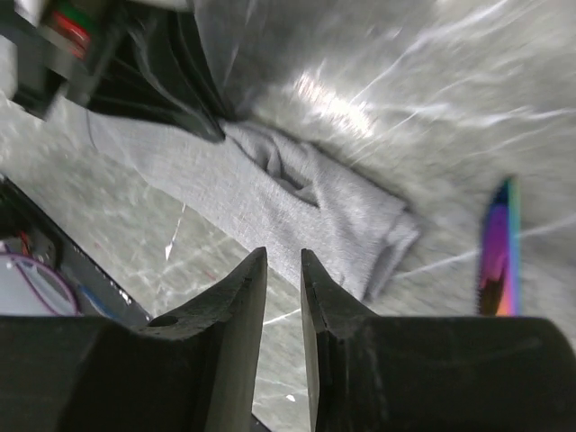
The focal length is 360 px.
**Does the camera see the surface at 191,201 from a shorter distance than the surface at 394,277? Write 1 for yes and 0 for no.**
0

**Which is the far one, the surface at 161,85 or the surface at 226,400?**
The surface at 161,85.

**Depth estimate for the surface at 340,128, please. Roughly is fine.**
0.20 m.

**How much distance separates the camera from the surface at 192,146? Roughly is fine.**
0.24 m.

